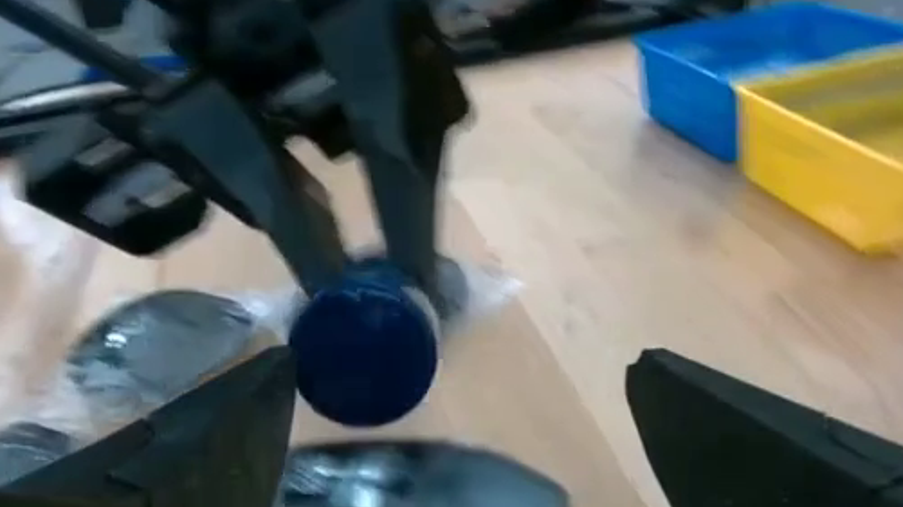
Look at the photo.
The along-axis distance from the fingertips to the yellow bin located at (866,168) works out to 17.1 cm.
Measured left/right from the fingertips, the yellow bin located at (866,168) sits 20.0 cm right.
The gripper's vertical error to the yellow bin located at (866,168), expressed in its own frame, is 0.6 cm up.
